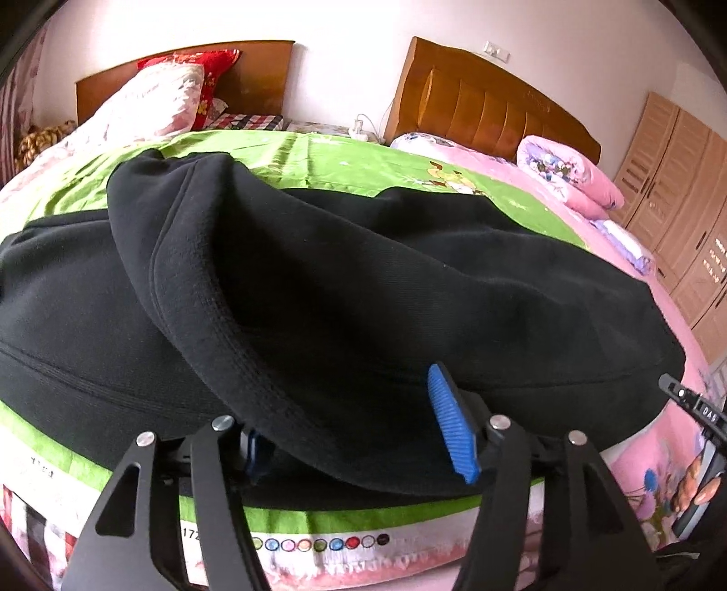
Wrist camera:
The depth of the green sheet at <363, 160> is 392 mm.
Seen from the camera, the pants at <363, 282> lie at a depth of 143 mm.
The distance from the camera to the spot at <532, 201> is 533 mm.
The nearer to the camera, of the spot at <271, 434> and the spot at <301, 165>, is the spot at <271, 434>.
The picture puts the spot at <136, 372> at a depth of 92 mm.
